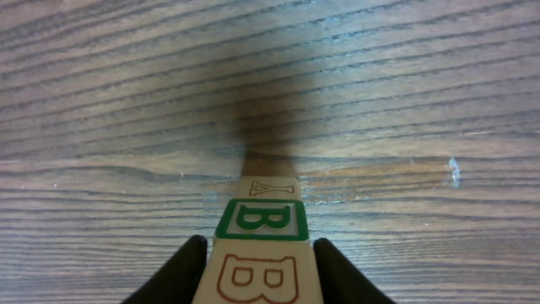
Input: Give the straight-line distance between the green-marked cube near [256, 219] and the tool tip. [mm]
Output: 12 millimeters
